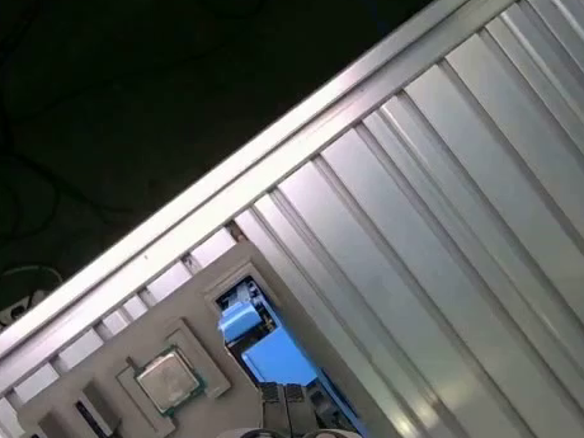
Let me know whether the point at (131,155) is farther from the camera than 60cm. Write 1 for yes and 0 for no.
1

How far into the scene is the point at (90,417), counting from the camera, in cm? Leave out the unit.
32.1

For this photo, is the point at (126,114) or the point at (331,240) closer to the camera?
point at (331,240)

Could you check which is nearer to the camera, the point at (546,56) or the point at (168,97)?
point at (546,56)

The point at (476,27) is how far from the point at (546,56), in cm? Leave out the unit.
5.9

